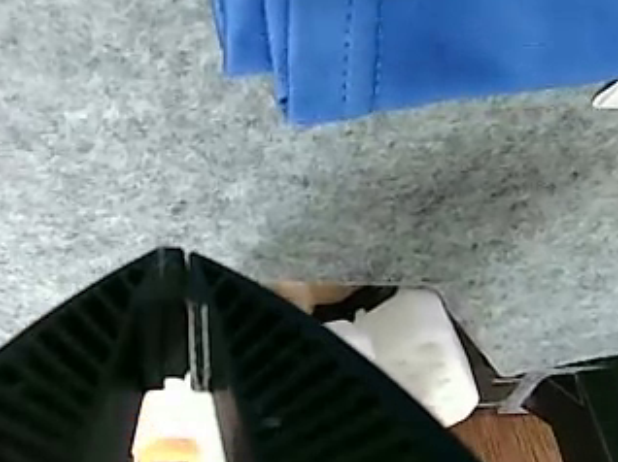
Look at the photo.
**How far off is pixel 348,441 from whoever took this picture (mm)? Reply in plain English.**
Close to 94mm.

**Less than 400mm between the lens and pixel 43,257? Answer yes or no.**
Yes

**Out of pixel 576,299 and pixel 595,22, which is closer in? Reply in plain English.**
Should be pixel 595,22.

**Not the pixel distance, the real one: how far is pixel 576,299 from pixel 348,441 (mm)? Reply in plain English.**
It comes to 177mm.

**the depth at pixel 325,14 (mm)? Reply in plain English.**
148mm.

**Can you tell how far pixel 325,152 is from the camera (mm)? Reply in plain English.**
It's about 192mm away.

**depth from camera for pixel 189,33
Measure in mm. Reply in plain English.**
Approximately 159mm.

